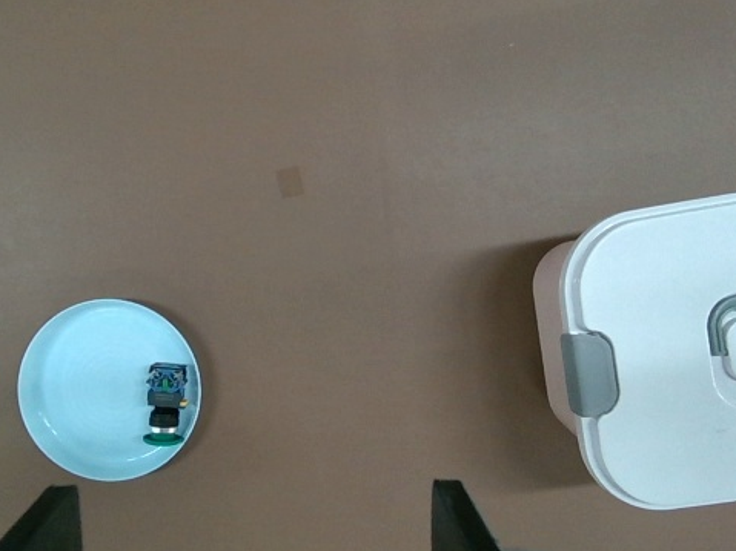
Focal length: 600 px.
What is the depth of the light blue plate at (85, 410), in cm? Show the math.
Physical size: about 18.3 cm
Edges: (109, 300), (109, 481)
Size in pixels = 481 - 300 = 181 px
Distance = focal length * physical size / size in pixels = 600 * 18.3 / 181 = 60.7 cm
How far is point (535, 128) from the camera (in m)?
0.598
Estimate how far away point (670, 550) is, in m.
0.608
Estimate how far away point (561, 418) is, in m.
0.564
